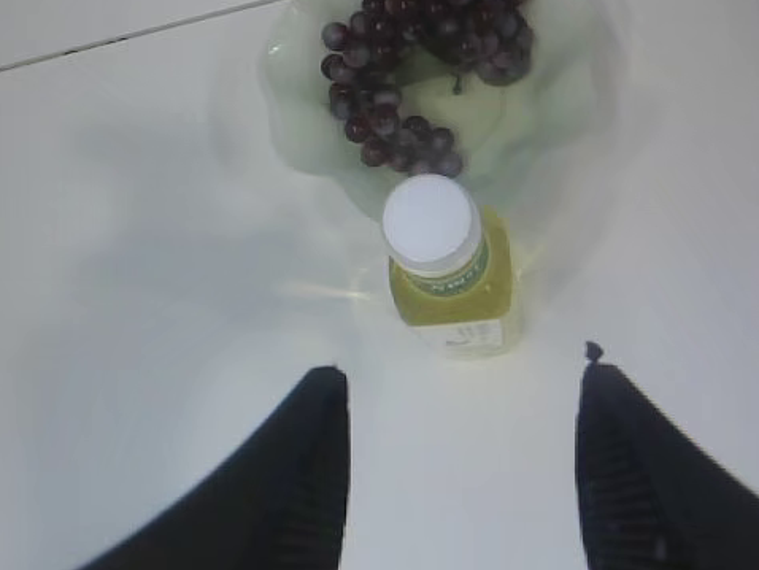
Operator: Which way to the dark grape at [356, 130] from the tool tip, left or right?
Robot: left
Operator: After going 810 millimeters forward, am I still short of the dark grape at [356, 130]?
Robot: no
Operator: how far the bottle from gripper fingers
(Unit: millimetres)
Robot: 204 millimeters
